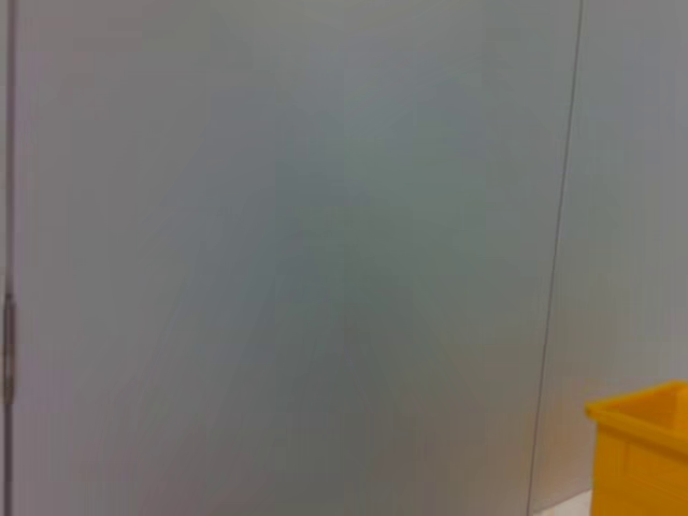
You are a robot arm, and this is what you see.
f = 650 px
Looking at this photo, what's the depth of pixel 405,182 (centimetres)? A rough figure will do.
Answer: Roughly 41 centimetres from the viewpoint.
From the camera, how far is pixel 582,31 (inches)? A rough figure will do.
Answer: I'd estimate 20 inches.
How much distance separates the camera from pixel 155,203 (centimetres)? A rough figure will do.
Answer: Roughly 31 centimetres from the viewpoint.
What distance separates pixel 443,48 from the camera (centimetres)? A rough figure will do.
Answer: It's 41 centimetres away.
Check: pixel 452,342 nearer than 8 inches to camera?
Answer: no
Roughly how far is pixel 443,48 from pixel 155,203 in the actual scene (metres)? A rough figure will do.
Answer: approx 0.21 metres
